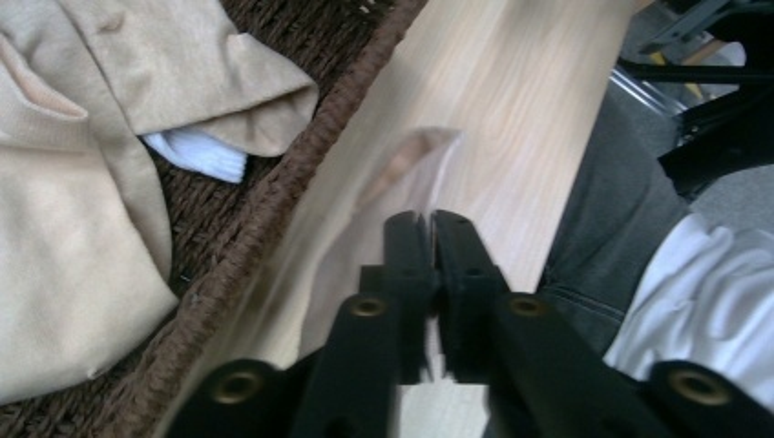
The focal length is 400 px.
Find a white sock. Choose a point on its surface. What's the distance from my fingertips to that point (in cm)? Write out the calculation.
Where the fingertips would meet: pixel (420, 245), depth ≈ 11.4 cm
White sock: pixel (198, 152), depth ≈ 19.8 cm
Ahead = object depth − fingertip depth = 19.8 − 11.4 = 8.4 cm
Right of the fingertips ≈ -10.4 cm
Down from the fingertips ≈ -4.1 cm
Distance = √(ahead² + right² + down²) = √(8.4² + (-10.4)² + (-4.1)²) = 14.0 cm
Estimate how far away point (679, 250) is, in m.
0.369
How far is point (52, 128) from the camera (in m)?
0.158
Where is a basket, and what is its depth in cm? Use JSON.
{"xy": [336, 35], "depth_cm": 24.1}
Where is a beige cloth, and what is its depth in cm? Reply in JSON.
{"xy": [192, 73], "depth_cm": 18.8}
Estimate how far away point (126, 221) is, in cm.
17.9
